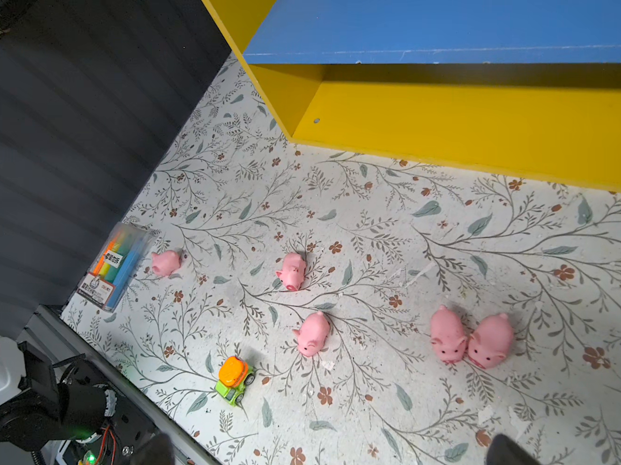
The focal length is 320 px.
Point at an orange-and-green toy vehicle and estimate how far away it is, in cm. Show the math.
Position in the image: (236, 374)
Opposite edges: (223, 398), (244, 362)
Apparent span = √((244 - 223)² + (398 - 362)²) = 42 px
Real span ≈ 4.4 cm
Depth = focal length · real span / apparent span = 320 · 4.4 / 42 = 33.5 cm
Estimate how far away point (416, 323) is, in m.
0.34
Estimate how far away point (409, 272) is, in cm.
35.9
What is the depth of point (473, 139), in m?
0.38
